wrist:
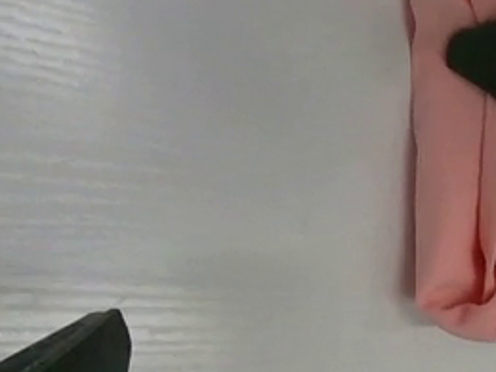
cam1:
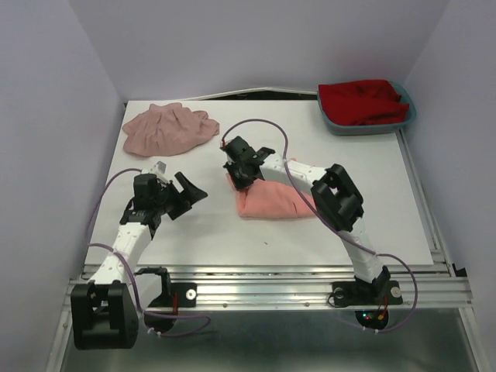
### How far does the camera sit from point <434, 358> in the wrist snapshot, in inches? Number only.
12.5

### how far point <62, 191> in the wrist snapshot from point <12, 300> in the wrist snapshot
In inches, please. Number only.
1.2

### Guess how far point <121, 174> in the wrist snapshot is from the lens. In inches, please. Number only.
8.5

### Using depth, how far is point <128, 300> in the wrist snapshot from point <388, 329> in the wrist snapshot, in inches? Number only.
4.7

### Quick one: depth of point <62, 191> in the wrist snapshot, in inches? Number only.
8.1

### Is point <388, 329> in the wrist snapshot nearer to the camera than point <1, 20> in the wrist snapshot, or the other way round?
point <1, 20> in the wrist snapshot

